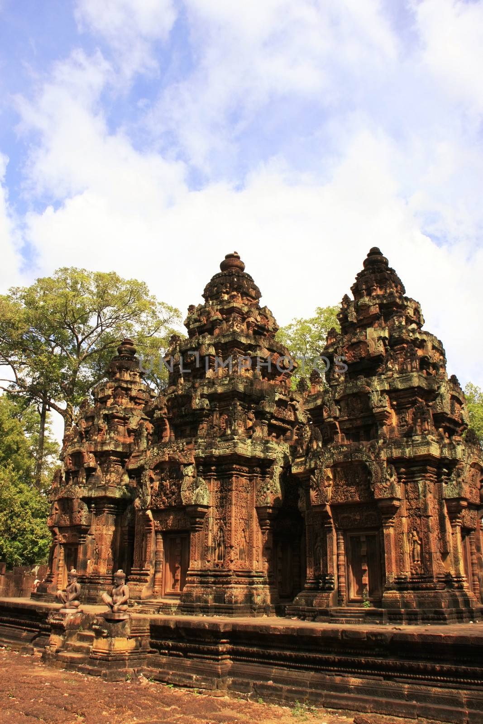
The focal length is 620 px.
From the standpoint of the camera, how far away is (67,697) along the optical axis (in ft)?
30.0

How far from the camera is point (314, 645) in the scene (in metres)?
9.68

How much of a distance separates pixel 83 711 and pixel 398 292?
11383mm

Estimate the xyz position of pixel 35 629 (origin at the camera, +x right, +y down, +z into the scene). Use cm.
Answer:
(-504, 652, 1506)

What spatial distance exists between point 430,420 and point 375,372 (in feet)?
7.60

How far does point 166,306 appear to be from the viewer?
32.3 m

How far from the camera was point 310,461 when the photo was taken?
13242 mm

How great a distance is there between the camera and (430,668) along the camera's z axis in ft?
27.2

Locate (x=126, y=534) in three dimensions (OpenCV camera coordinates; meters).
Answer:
(-3.43, 5.12, 18.36)

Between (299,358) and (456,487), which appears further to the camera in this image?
(299,358)

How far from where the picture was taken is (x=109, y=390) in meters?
21.0

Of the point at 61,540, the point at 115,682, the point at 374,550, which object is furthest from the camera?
the point at 61,540

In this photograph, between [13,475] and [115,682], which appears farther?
[13,475]

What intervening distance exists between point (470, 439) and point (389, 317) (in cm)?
352

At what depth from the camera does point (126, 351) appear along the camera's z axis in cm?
2223

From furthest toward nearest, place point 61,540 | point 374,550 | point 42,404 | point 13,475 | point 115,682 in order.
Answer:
point 42,404 > point 13,475 > point 61,540 > point 374,550 > point 115,682

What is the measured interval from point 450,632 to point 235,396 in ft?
26.4

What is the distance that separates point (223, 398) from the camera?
51.9 feet

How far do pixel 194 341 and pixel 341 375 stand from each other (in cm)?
472

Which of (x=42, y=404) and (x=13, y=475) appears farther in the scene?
(x=42, y=404)

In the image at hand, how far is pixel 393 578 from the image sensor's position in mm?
11602

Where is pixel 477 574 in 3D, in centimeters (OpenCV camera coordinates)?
(498, 449, 1304)

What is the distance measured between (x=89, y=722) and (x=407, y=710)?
13.6 feet
